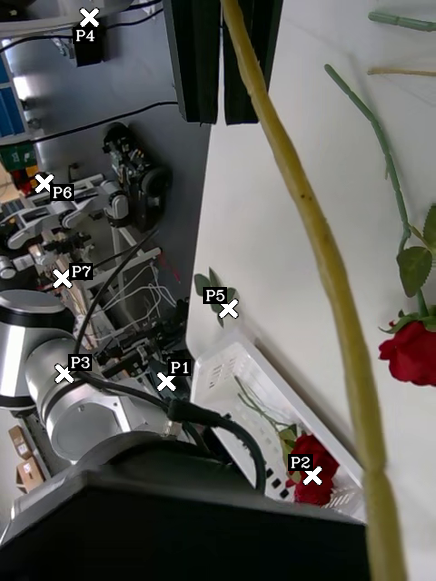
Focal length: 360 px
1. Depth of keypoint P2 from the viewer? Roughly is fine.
0.6 m
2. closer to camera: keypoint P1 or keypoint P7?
Keypoint P7
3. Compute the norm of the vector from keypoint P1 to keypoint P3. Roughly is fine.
4.3 m
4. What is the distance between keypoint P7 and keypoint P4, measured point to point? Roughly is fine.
2.8 m
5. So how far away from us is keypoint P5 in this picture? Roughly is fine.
0.7 m
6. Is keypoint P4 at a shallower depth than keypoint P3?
No
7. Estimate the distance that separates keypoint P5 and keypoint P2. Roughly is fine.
0.3 m
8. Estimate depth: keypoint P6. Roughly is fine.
3.5 m
